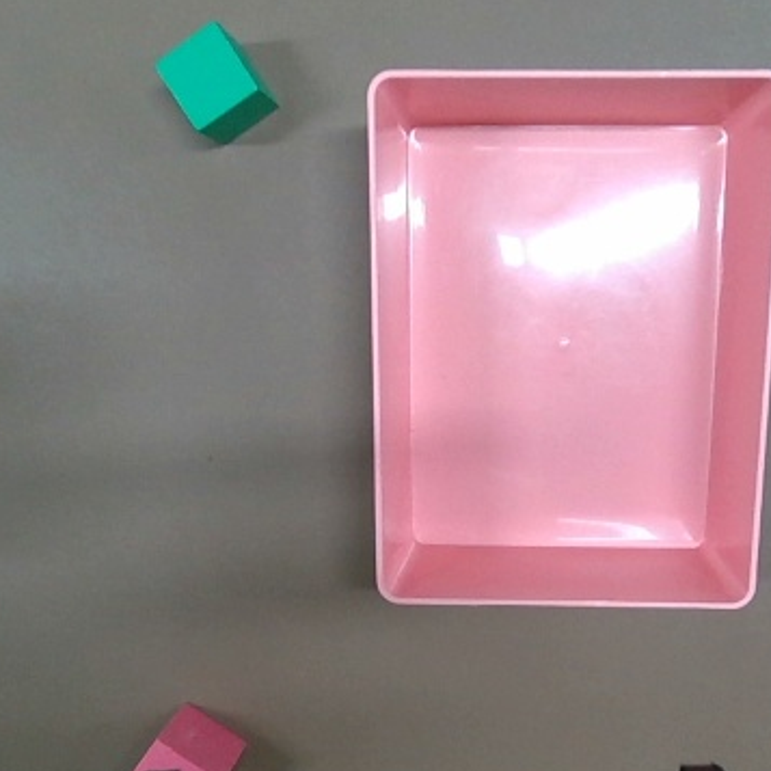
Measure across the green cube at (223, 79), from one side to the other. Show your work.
True size ≈ 5.4 cm
Edges: (181, 109), (250, 61)
Apparent size = √((250 - 181)² + (109 - 61)²) = 84 px
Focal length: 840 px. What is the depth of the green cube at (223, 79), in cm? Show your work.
Distance = focal length · true size / apparent size = 840 · 5.4 / 84 = 54.0 cm
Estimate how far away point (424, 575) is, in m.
0.571
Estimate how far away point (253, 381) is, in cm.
61.2
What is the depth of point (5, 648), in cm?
66.5
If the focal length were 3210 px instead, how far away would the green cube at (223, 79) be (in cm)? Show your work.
Distance = focal length · true size / apparent size = 3210 · 5.4 / 84 = 206.4 cm
